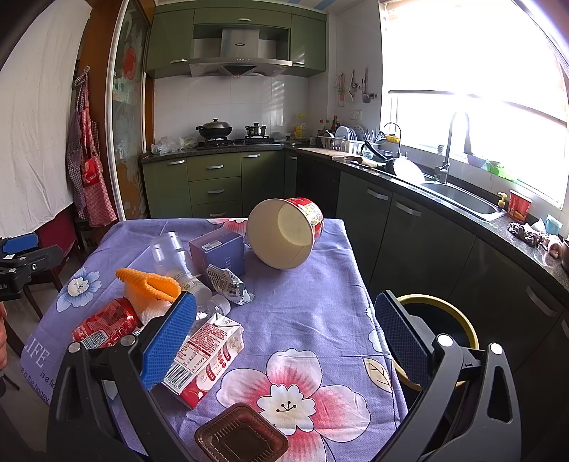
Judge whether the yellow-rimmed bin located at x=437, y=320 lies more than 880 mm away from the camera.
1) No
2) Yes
1)
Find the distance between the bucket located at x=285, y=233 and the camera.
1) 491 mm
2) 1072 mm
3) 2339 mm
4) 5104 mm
1)
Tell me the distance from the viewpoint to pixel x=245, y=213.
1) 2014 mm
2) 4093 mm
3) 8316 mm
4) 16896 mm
1)
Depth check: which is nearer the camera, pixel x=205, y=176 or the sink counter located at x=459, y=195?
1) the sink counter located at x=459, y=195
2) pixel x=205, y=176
1)
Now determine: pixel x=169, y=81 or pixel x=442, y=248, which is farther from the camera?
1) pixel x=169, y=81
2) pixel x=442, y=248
1)
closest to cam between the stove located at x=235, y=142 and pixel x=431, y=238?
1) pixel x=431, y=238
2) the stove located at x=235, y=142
1)
